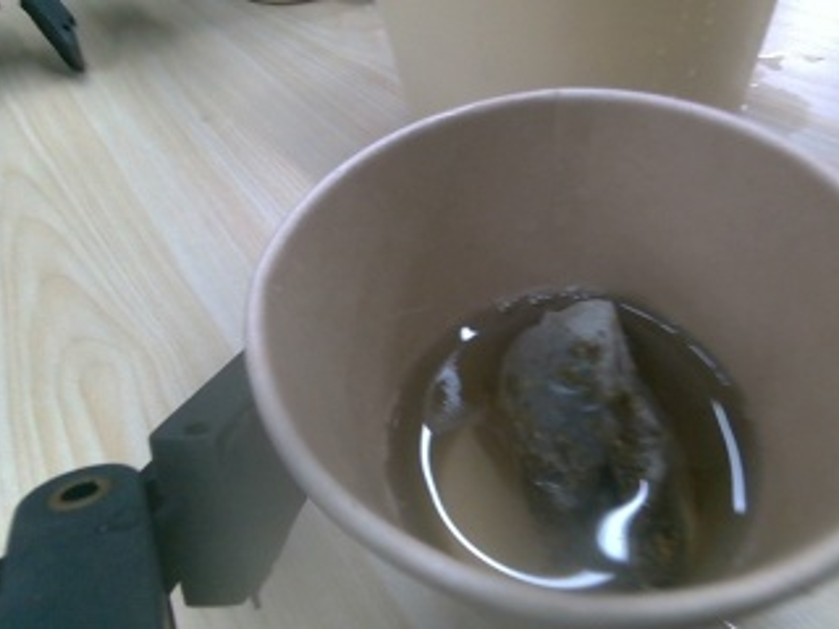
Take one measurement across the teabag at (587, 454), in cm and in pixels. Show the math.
Real size ~ 2.1 cm
Endpoints: (523, 476), (667, 428)
Size in pixels = sqrt((667 - 523)**2 + (476 - 428)**2) = 152 px
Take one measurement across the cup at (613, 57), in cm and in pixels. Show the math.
Real size ~ 12.0 cm
Endpoints: (397, 57), (753, 57)
Size in pixels = 753 - 397 = 356 px
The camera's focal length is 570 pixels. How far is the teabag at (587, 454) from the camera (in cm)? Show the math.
Depth = focal length * real size / size in pixels = 570 * 2.1 / 152 = 7.9 cm
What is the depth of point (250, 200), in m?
0.212
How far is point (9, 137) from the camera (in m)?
0.260
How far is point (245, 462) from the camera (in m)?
0.068
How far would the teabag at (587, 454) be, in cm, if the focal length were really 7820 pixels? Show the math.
Depth = focal length * real size / size in pixels = 7820 * 2.1 / 152 = 108.0 cm
